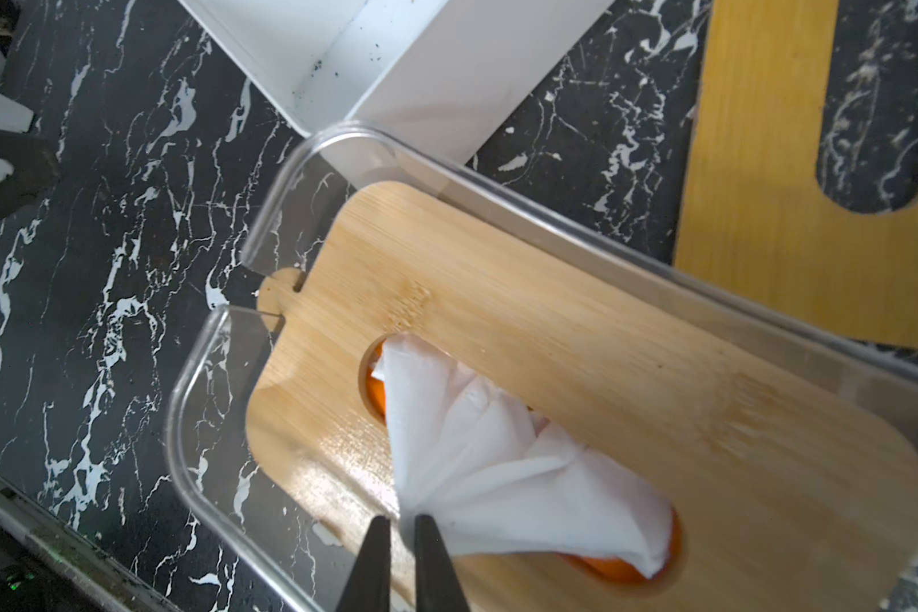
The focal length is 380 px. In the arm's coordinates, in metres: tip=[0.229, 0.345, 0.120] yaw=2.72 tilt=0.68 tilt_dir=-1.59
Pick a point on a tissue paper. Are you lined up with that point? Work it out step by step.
Tissue paper: pixel (517, 489)
Going straight down, the gripper lands at: (406, 533)
Error right in the image ~ 0.026 m
Error up in the image ~ 0.008 m
Image right, in the arm's axes = (cos(yaw), sin(yaw)) = (cos(2.72), sin(2.72)) = (-0.912, 0.409)
Image up, in the arm's axes = (-sin(yaw), cos(yaw)) = (-0.409, -0.912)
Move = error right * image right + error up * image up = 0.026 * (-0.912, 0.409) + 0.008 * (-0.409, -0.912) = (-0.027, 0.003) m
Goal = tip + move = (0.229, 0.345) + (-0.027, 0.003) = (0.202, 0.348) m
Length of the move = sqrt((-0.027)**2 + 0.003**2) = 0.027 m
Lined up (within 0.02 m)? 0.027 >= 0.02, so no
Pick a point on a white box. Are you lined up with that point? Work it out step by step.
White box: pixel (421, 50)
Going straight down, the gripper lands at: (406, 533)
Error right in the image ~ 0.001 m
Error up in the image ~ 0.135 m
Image right, in the arm's axes = (cos(yaw), sin(yaw)) = (cos(2.72), sin(2.72)) = (-0.912, 0.409)
Image up, in the arm's axes = (-sin(yaw), cos(yaw)) = (-0.409, -0.912)
Move = error right * image right + error up * image up = 0.001 * (-0.912, 0.409) + 0.135 * (-0.409, -0.912) = (-0.056, -0.123) m
Goal = tip + move = (0.229, 0.345) + (-0.056, -0.123) = (0.173, 0.222) m
Length of the move = sqrt((-0.056)**2 + (-0.123)**2) = 0.135 m
Lined up (within 0.02 m)? 0.135 >= 0.02, so no
